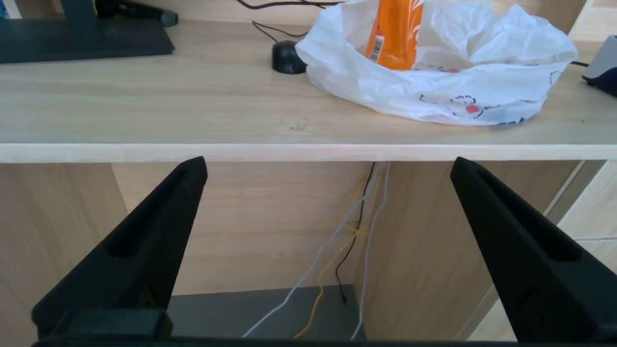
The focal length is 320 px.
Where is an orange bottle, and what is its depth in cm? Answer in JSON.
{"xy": [392, 39], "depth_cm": 40.1}
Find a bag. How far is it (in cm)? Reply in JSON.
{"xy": [497, 94], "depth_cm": 32.9}
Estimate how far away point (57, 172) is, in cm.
59.1
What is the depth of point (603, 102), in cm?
41.7
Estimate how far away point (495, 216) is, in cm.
10.2
